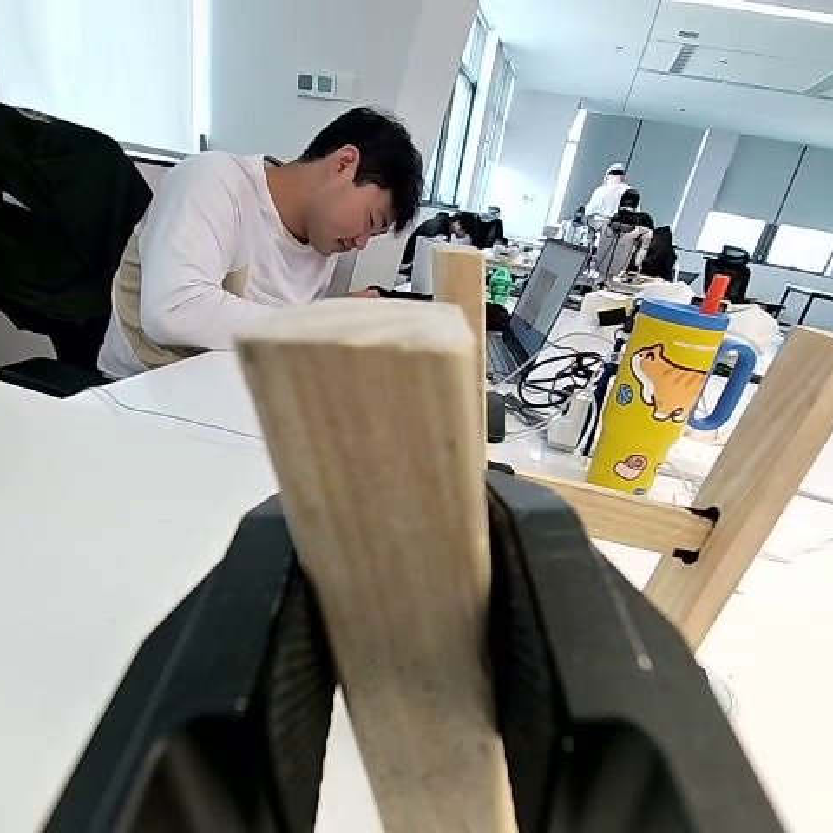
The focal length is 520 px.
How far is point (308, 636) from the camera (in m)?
0.07
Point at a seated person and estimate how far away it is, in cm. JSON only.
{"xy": [238, 243], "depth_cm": 87.3}
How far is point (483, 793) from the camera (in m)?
0.08
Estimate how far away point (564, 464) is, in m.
0.60
